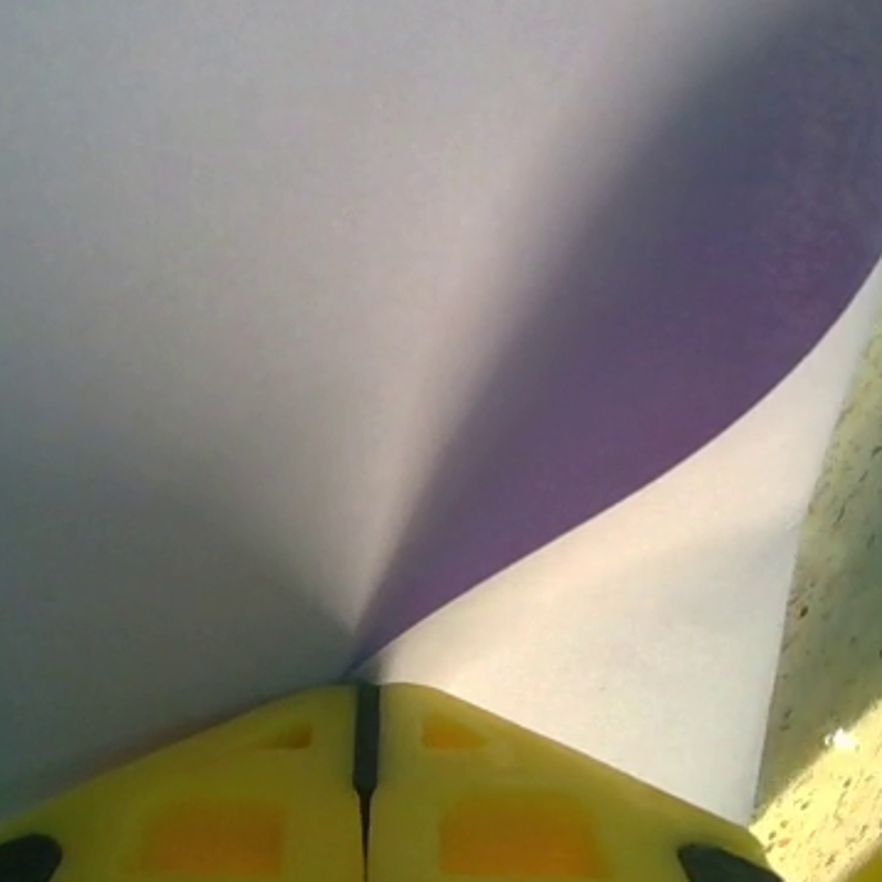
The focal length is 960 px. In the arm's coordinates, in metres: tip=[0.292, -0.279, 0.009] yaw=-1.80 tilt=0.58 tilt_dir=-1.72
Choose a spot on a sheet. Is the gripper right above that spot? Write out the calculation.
Sheet: at (183, 237)
Where the gripper would land: (357, 726)
Gap right in the image ≈ -0.014 m
Gap up in the image ≈ 0.052 m
Image right, in the arm's axes = (cos(yaw), sin(yaw)) = (cos(-1.80), sin(-1.80)) = (-0.227, -0.974)
Image up, in the arm's axes = (-sin(yaw), cos(yaw)) = (0.974, -0.227)
Move = gap right × image right + gap up × image up = -0.014 × (-0.227, -0.974) + 0.052 × (0.974, -0.227) = (0.054, 0.002) m
Goal = tip + move = (0.292, -0.279) + (0.054, 0.002) = (0.346, -0.277) m
Length of the move = √(0.054² + 0.002²) = 0.054 m
Lined up (within 0.02 m)? 0.054 ≥ 0.02, so no
